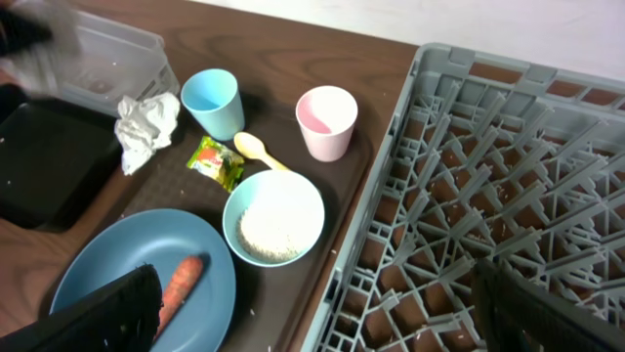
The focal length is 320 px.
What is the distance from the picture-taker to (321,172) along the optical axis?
44.7cm

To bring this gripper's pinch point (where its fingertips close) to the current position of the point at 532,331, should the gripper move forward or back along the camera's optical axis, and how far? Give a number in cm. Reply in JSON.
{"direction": "back", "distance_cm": 2.4}

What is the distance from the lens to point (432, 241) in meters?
0.383

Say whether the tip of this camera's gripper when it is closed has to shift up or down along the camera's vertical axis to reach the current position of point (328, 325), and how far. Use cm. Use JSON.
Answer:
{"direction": "down", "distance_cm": 13.0}

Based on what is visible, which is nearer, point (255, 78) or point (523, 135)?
point (523, 135)

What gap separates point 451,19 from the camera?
1.629 feet

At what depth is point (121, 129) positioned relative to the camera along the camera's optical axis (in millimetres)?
452

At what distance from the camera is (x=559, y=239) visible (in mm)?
365

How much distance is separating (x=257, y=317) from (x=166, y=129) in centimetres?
29.1

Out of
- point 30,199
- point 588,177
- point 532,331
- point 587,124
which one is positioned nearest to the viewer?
point 532,331

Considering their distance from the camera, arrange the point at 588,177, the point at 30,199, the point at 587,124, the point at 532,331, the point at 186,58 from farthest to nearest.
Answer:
1. the point at 186,58
2. the point at 30,199
3. the point at 587,124
4. the point at 588,177
5. the point at 532,331

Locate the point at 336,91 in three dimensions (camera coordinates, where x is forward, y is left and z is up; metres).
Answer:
(0.407, -0.035, 0.106)

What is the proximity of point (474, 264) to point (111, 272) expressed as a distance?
1.414ft

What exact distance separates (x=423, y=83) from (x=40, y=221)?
0.583 meters

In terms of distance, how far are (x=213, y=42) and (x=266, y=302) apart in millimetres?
481

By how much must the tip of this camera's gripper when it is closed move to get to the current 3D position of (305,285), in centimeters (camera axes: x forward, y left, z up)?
(28.3, 0.5, -9.7)

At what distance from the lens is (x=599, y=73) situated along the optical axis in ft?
1.580

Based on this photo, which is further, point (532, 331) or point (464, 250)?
point (464, 250)

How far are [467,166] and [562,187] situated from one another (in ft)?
0.359

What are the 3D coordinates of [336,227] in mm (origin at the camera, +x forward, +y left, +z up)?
(408, -35, -68)

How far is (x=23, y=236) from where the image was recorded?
1.447 feet

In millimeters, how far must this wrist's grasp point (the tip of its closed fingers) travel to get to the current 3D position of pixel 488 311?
51

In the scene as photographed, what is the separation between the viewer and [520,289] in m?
0.075

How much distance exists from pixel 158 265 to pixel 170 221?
5.9 centimetres

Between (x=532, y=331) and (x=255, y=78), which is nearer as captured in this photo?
(x=532, y=331)

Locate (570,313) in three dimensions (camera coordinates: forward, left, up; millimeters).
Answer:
(63, -53, -28)

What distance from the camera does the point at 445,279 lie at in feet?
1.152
